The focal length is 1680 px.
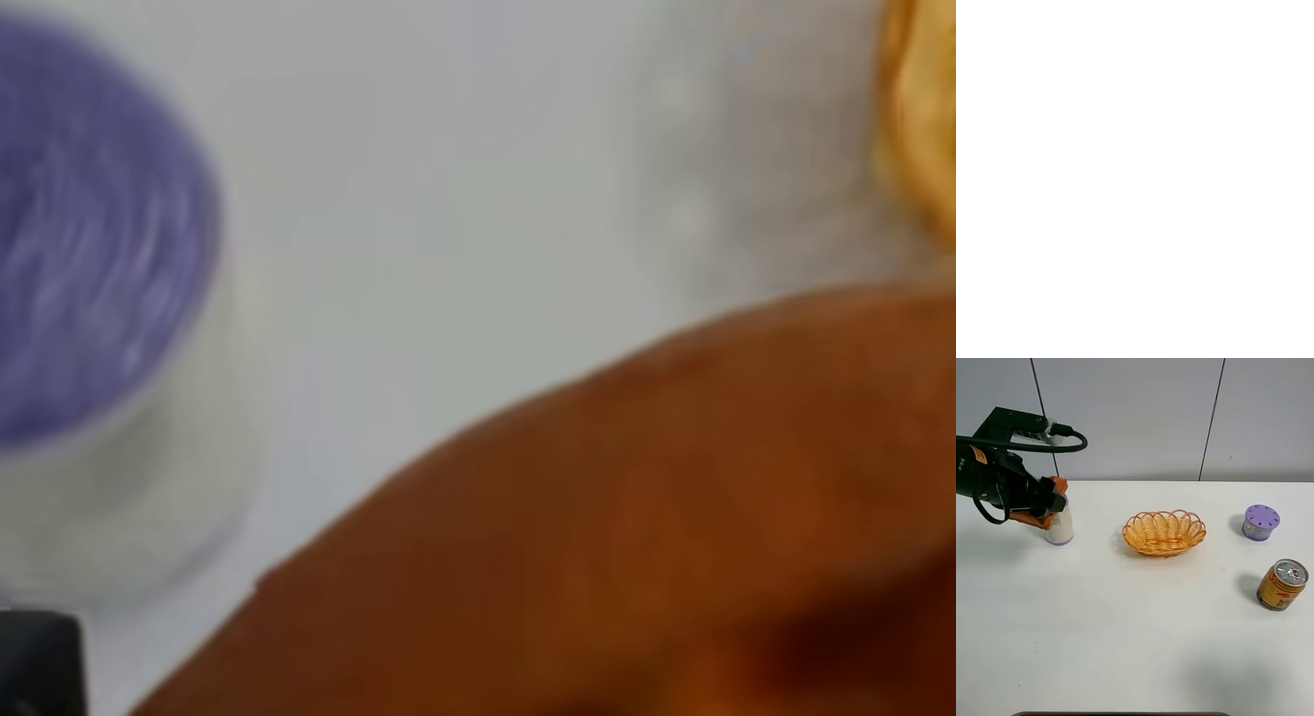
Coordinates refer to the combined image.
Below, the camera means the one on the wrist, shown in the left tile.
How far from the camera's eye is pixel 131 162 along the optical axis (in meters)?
0.208

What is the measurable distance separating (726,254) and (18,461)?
163mm

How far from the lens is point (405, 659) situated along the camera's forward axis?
82 millimetres

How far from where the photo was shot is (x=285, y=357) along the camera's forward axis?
0.321 m

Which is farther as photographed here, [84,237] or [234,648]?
[84,237]

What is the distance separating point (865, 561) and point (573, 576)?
0.014 m

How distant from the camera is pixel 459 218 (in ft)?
1.085

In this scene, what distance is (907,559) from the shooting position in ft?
0.276

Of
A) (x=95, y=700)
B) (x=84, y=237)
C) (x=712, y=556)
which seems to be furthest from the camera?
(x=95, y=700)

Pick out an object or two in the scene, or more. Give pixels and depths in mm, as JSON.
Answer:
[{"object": "bakery", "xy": [680, 605], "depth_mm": 82}]

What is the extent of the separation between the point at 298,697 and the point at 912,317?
0.128 feet

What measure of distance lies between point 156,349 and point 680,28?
169mm

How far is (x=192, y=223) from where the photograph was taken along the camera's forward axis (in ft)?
0.698

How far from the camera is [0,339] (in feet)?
0.661

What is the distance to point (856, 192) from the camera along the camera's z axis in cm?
33.6

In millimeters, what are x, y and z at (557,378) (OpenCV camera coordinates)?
(15, 4, 323)

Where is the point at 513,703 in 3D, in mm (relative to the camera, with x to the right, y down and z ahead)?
(2, 16, 81)

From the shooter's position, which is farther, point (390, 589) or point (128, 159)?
point (128, 159)
